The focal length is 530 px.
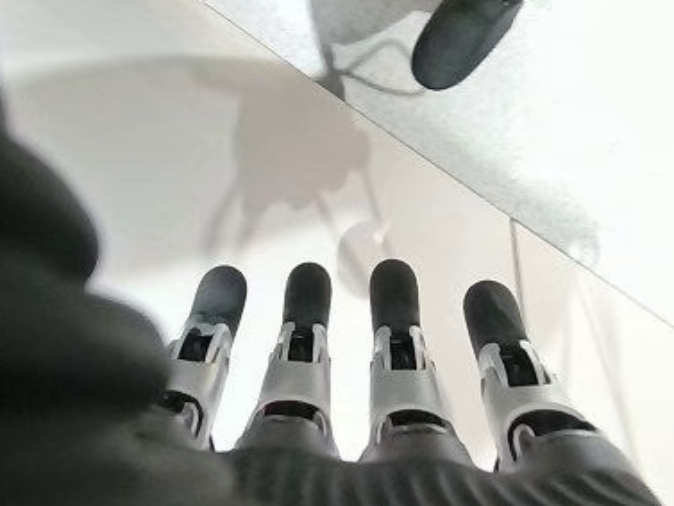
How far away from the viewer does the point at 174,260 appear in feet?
0.690

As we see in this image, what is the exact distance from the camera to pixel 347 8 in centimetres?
54.1

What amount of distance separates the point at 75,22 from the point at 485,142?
1.249 feet

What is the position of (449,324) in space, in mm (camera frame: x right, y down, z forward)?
(61, 39, 294)

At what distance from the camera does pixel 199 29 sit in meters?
0.452

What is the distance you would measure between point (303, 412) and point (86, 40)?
1.037ft

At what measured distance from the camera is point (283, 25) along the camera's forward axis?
560 millimetres

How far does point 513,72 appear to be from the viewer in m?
0.529

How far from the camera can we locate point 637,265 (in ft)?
1.819

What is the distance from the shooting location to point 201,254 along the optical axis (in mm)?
223

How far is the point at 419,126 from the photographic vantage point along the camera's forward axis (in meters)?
0.564

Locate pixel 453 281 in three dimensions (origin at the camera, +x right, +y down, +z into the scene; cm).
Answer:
(7.1, 1.8, 33.5)

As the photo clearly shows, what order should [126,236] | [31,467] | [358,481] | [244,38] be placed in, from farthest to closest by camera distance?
[244,38], [126,236], [358,481], [31,467]

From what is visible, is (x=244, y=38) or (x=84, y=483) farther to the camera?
(x=244, y=38)

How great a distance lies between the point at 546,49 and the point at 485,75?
0.056 metres

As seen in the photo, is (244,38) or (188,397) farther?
(244,38)

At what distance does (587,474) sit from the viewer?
2.96 inches

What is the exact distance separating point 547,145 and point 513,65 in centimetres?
8.3

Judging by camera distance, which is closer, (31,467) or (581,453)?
(31,467)

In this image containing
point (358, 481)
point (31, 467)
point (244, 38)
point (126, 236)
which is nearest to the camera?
point (31, 467)

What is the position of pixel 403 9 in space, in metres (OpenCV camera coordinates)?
(0.062, -0.231, 0.531)

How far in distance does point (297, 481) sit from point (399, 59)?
52.9 cm

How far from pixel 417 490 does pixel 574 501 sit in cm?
2.0
